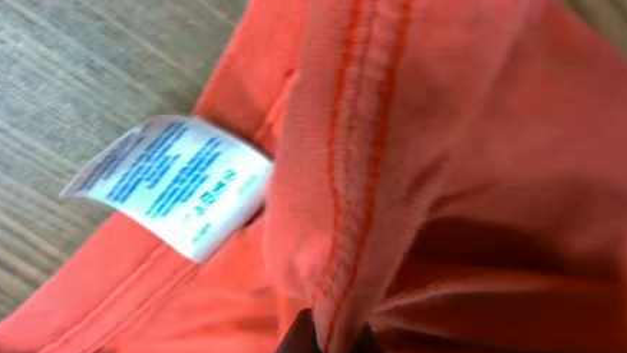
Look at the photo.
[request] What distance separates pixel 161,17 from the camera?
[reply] ~9.7 cm
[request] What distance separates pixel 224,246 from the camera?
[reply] ~11.4 cm
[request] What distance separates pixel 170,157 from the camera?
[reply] ~9.7 cm
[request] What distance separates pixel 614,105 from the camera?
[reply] ~9.6 cm
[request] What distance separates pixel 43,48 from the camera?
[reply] ~10.1 cm
